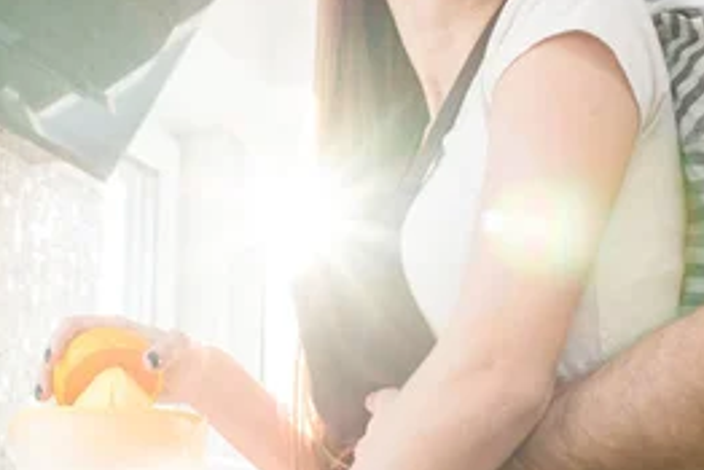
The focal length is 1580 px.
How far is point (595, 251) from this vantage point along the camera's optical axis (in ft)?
3.34

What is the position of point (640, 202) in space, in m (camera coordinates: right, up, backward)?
(0.19, 0.02, -1.05)

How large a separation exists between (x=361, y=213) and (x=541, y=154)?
0.27 metres

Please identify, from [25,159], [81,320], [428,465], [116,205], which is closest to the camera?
[428,465]

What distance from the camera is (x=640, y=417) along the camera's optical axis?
38.1 inches

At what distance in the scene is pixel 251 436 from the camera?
1402 mm

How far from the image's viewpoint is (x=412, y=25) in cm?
141

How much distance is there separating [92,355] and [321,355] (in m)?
0.19

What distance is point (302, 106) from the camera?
316 cm

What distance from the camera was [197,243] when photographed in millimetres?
3092

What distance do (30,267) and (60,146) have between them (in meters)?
0.26

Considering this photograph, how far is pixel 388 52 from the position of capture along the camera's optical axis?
1.48 metres

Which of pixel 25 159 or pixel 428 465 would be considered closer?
pixel 428 465

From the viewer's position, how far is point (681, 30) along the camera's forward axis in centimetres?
114

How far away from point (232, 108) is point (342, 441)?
1.91 m

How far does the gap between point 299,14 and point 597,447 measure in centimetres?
236

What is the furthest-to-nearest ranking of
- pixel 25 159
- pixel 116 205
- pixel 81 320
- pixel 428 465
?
pixel 116 205 > pixel 25 159 > pixel 81 320 > pixel 428 465

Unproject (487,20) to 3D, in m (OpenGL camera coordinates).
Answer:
(0.12, 0.19, -1.36)

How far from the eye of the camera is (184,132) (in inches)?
124

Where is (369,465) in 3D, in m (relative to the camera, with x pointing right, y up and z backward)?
(0.01, -0.14, -0.97)

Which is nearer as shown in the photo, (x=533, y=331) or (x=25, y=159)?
(x=533, y=331)

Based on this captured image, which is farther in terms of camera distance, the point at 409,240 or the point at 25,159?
the point at 25,159

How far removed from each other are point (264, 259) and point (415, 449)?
229cm
